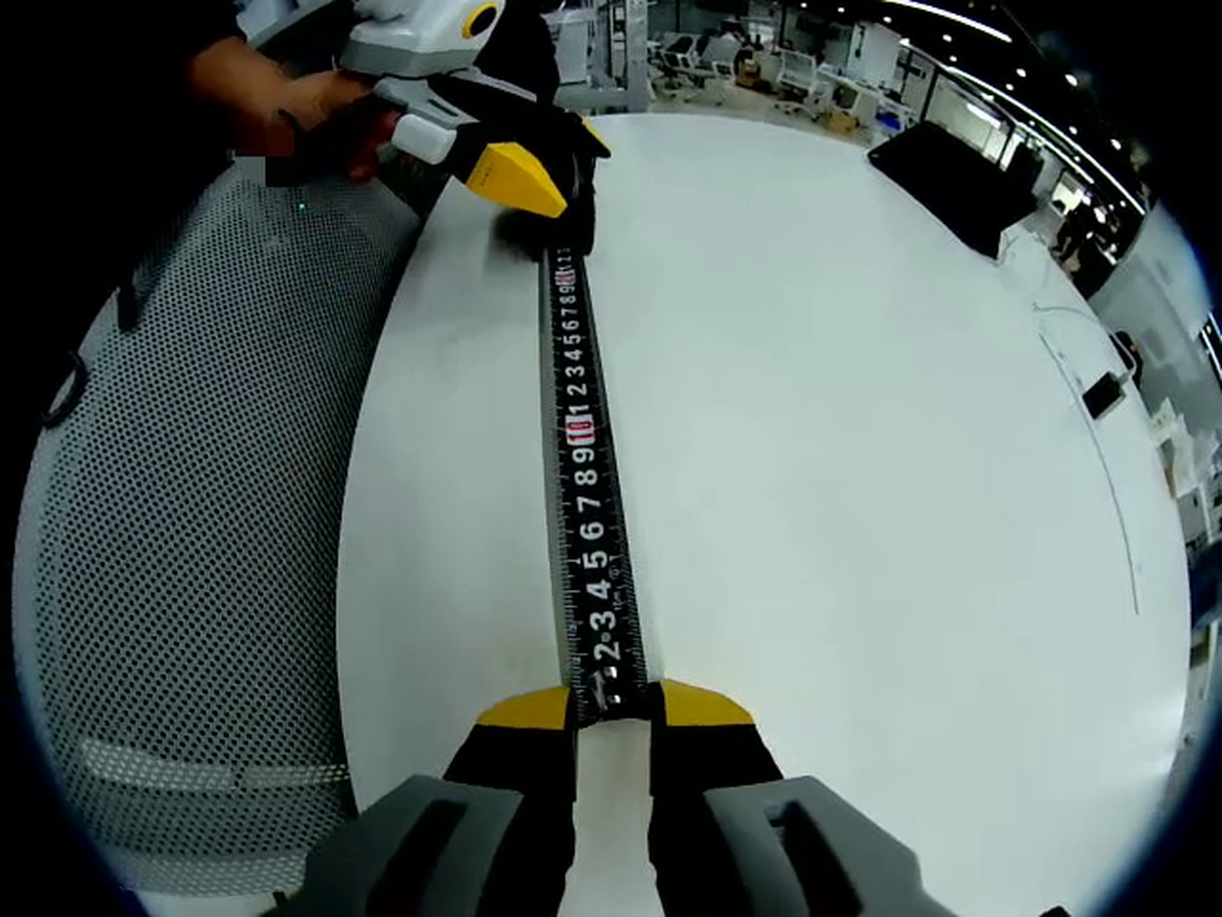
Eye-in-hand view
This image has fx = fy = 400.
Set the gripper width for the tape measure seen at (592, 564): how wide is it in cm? Approximately 2.3 cm
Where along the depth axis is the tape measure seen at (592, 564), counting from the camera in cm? Approximately 12.2 cm
